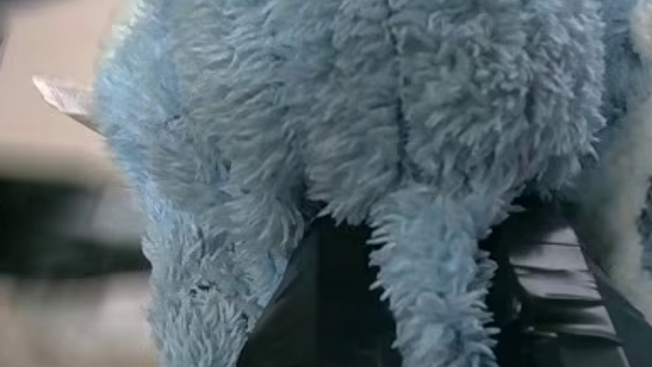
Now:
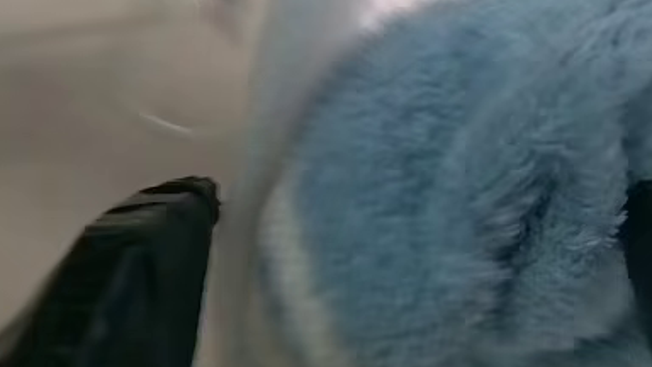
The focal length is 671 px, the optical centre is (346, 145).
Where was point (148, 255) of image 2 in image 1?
on the gripper
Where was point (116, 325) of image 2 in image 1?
on the gripper
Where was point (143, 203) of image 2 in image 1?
on the gripper
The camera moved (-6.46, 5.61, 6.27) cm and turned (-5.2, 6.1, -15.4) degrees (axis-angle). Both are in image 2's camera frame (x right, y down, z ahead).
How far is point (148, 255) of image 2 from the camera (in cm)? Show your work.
In image 1: it moves with the camera, so can't triangulate
Depth by eye ≈ 7.3 cm
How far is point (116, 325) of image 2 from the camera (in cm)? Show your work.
In image 1: it moves with the camera, so can't triangulate
Depth by eye ≈ 6.4 cm
